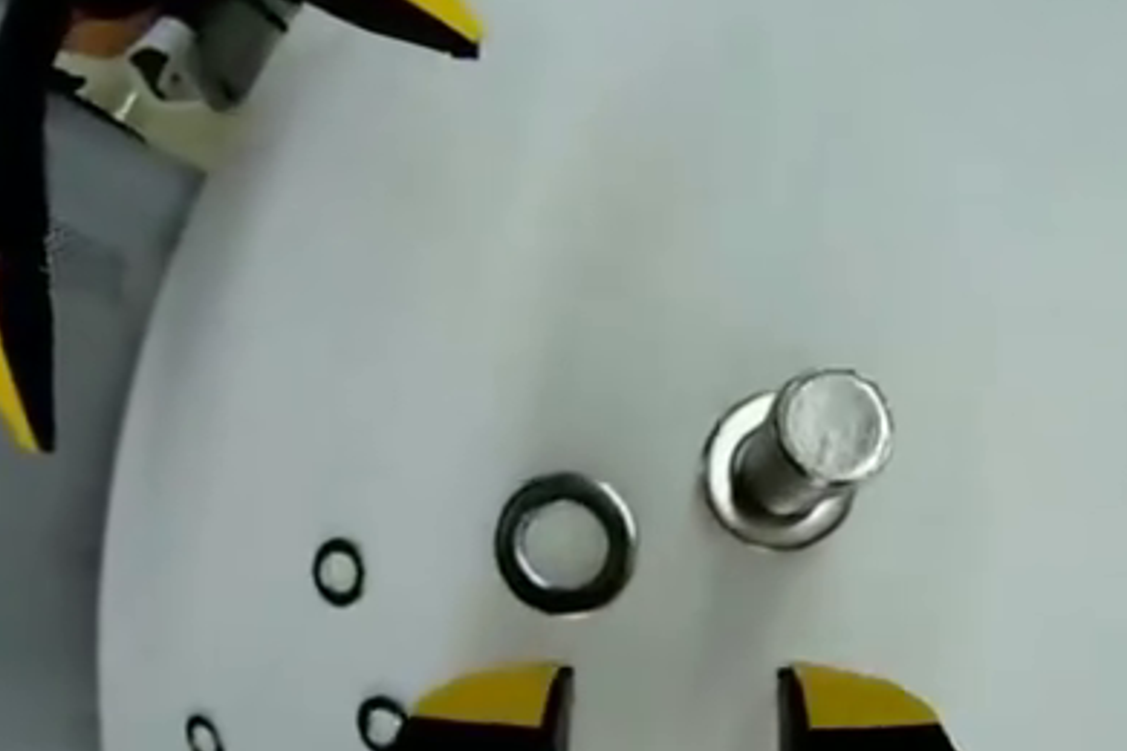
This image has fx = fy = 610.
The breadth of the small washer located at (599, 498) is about 0.035 metres.
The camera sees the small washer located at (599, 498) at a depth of 0.149 metres.
